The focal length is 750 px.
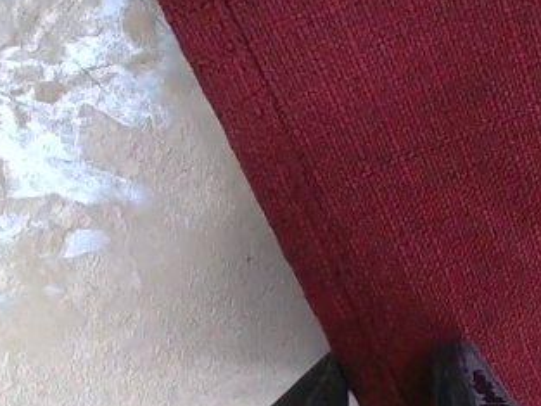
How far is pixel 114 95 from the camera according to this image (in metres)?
0.13

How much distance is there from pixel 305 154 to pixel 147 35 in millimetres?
31

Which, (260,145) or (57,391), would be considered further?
(57,391)

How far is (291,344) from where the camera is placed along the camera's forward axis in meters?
0.15

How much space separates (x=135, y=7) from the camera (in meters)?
0.12

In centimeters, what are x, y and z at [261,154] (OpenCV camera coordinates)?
(-0.1, -0.8, 13.0)

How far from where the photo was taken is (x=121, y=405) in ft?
0.51

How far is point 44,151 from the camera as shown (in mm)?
131

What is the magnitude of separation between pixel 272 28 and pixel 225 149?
0.072 ft

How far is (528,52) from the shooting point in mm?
121

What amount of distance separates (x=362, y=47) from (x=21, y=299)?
0.07 meters

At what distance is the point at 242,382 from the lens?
15.1cm

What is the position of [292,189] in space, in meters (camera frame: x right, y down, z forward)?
(0.004, -0.002, 0.132)

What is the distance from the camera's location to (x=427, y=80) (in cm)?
12.4

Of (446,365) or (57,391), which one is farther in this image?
(57,391)

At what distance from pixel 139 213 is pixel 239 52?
0.03 metres

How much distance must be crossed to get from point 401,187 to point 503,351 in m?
0.04

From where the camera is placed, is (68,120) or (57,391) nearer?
(68,120)

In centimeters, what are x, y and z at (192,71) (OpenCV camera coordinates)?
(-1.2, -2.1, 12.4)

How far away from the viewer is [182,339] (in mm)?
147
